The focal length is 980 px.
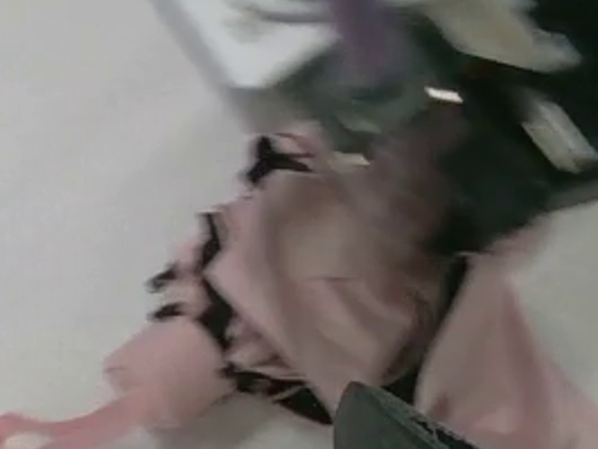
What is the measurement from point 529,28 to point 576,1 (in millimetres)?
17

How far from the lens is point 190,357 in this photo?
0.287 meters

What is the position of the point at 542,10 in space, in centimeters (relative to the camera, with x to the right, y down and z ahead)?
(4.9, -4.5, 22.4)

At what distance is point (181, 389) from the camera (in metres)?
0.290

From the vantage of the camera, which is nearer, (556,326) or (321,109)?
(321,109)

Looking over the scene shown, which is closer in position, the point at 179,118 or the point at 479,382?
the point at 479,382

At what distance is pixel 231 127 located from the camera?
1.251 feet

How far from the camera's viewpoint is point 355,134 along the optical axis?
18.0 centimetres

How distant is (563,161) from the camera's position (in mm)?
218

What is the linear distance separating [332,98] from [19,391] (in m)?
0.199

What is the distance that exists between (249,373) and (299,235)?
4.3cm

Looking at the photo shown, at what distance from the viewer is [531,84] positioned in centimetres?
22.0

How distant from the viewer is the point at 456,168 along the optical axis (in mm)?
229

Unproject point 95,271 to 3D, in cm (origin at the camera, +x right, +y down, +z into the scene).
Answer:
(-7.4, 1.7, 34.9)

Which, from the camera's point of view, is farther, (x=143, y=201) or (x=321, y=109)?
(x=143, y=201)

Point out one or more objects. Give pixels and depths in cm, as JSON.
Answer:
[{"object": "umbrella", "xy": [323, 280], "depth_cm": 28.6}]

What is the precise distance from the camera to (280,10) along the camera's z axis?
0.171m

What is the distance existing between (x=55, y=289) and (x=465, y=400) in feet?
0.474
